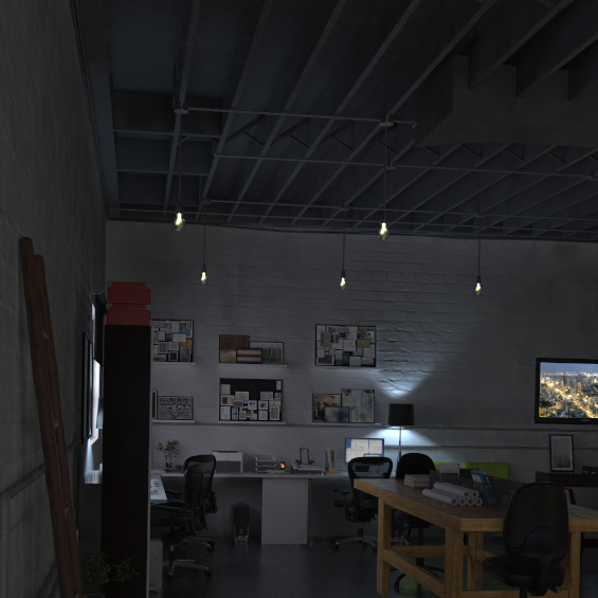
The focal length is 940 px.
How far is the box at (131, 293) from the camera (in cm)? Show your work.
Edge pixels: (106, 292), (150, 293)
Real size ≈ 26.7 cm
Apparent size = √((150 − 106)² + (293 − 292)²) = 44 px
Distance from the camera = focal length × real size / apparent size = 940 × 26.7 / 44 = 570.4 cm
